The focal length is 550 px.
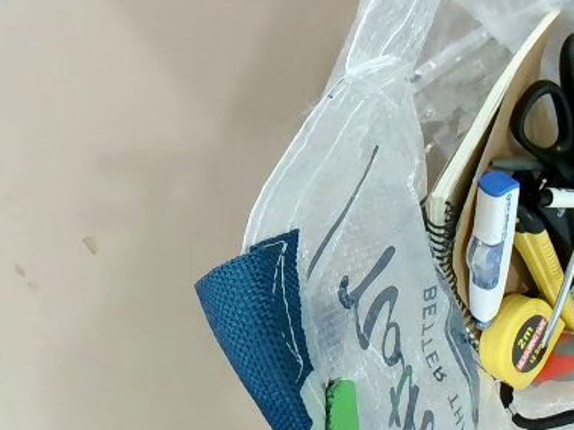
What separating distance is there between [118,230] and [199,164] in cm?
7.0

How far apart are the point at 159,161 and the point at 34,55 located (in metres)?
0.122

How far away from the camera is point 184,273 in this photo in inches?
14.28

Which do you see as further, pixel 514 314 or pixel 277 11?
pixel 277 11

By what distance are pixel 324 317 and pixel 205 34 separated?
0.274 meters

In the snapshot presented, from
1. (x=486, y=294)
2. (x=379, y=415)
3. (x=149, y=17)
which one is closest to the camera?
(x=379, y=415)

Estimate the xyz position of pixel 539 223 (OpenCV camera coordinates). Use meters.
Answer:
(0.090, 0.001, 0.181)

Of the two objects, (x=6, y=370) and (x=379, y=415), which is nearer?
(x=379, y=415)

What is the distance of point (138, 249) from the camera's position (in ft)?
1.182

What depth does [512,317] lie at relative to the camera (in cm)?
18.9

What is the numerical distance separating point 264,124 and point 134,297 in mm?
145

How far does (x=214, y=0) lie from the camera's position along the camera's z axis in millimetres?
348

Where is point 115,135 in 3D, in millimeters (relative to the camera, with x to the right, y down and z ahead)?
(-115, -55, 354)

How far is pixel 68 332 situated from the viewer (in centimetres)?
36.3

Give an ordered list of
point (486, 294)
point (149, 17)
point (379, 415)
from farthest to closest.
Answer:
point (149, 17)
point (486, 294)
point (379, 415)

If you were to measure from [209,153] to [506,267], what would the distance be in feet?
0.749

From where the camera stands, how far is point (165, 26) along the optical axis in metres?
0.349

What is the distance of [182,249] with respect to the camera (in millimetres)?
362

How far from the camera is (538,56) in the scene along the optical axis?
166mm

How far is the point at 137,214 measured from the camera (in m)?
0.359

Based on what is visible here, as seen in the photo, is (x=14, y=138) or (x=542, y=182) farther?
(x=14, y=138)

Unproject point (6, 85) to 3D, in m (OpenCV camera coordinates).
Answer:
(-0.198, -0.096, 0.348)

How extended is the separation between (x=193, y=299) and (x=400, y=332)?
0.774 feet
